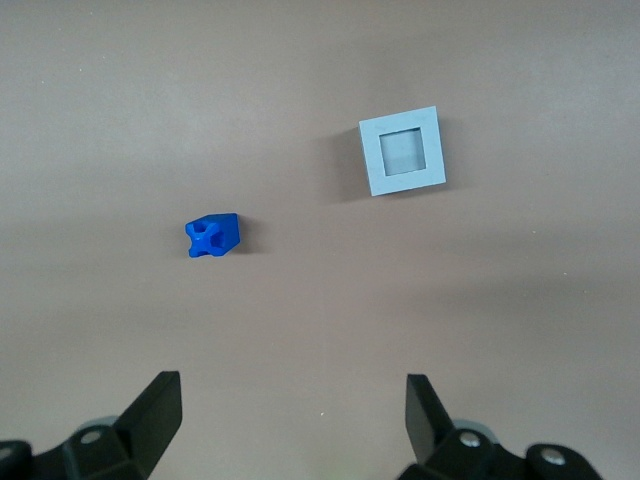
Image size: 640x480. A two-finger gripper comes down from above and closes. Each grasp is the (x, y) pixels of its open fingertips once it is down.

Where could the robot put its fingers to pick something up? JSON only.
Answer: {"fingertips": [[181, 240], [240, 232]]}

